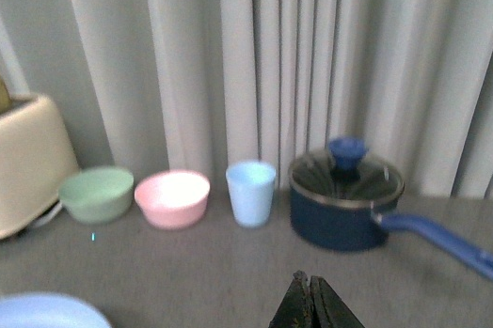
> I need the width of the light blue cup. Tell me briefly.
Approximately 6.4 cm.
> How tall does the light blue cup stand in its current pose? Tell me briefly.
It's 7.8 cm tall.
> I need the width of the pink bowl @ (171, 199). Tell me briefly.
I'd estimate 11.5 cm.
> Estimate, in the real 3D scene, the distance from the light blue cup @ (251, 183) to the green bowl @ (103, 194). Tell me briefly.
About 26.6 cm.
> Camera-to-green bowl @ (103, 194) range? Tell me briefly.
66.0 cm, roughly.
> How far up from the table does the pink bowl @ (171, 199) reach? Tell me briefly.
Its top is 4.0 cm up.
